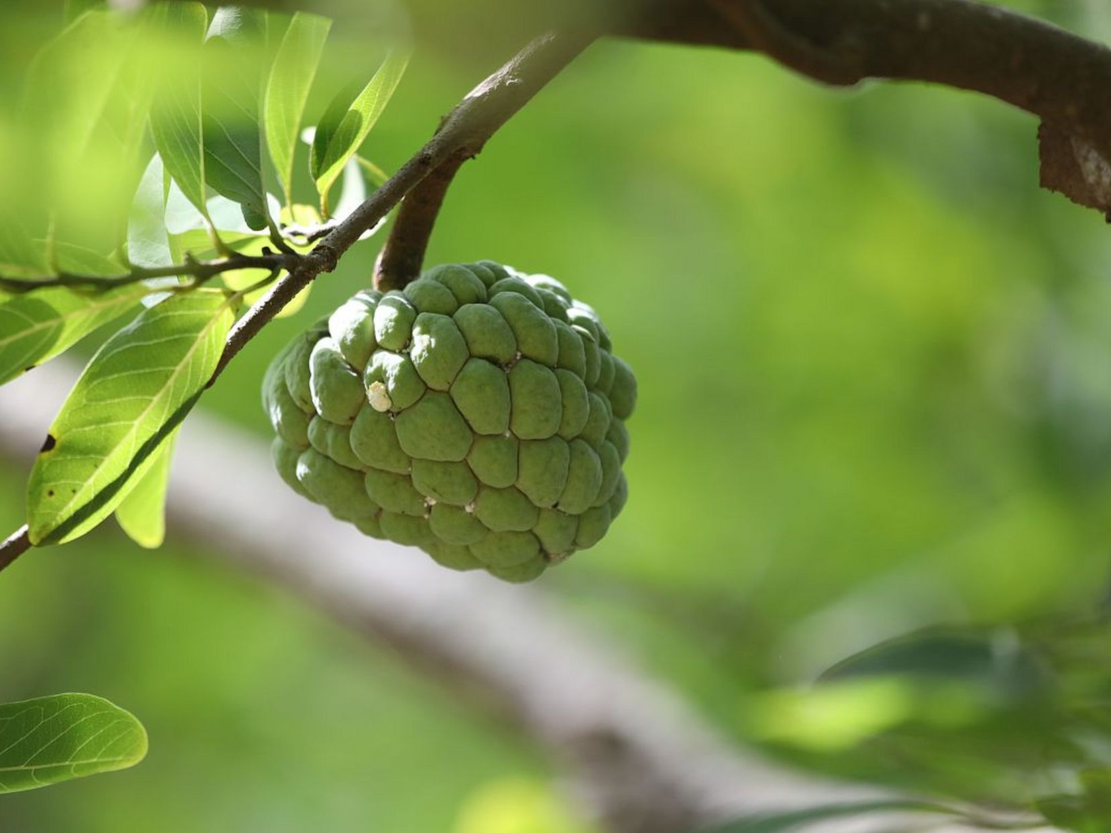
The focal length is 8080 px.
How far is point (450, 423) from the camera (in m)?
1.57
